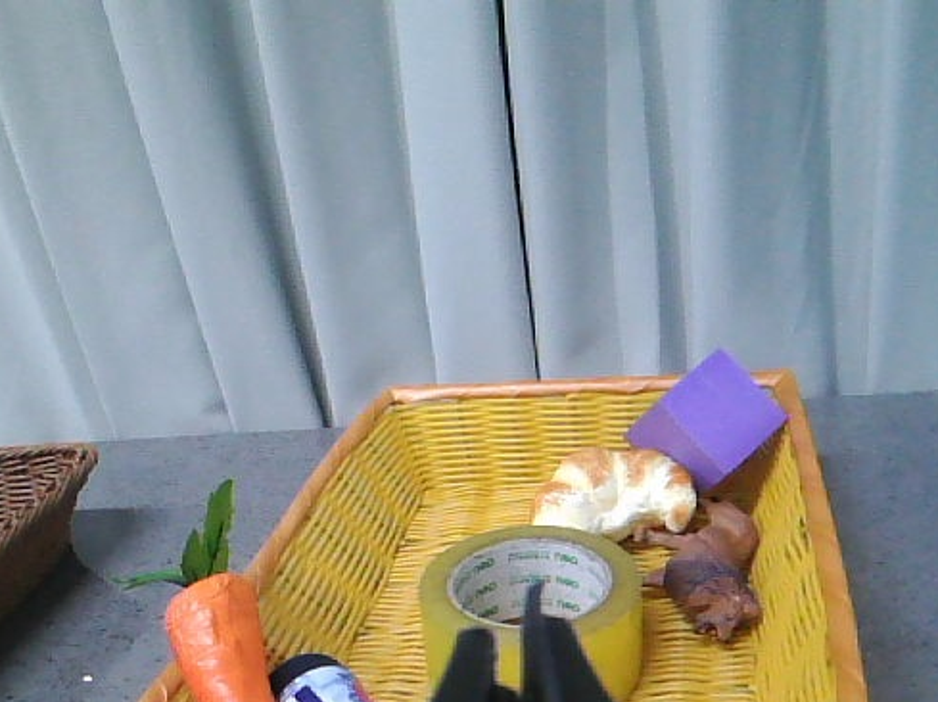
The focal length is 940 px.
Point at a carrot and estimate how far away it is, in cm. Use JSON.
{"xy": [211, 622], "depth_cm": 40.8}
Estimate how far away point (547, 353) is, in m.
0.769
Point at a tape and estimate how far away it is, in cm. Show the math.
Pixel: (472, 585)
Edges: (421, 599), (640, 619)
Apparent size = sqrt((640 - 421)^2 + (619 - 599)^2) = 220 px
Physical size ≈ 10.5 cm
Distance from the camera = focal length * physical size / apparent size = 940 * 10.5 / 220 = 44.9 cm
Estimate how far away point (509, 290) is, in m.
0.750
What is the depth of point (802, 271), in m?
0.720
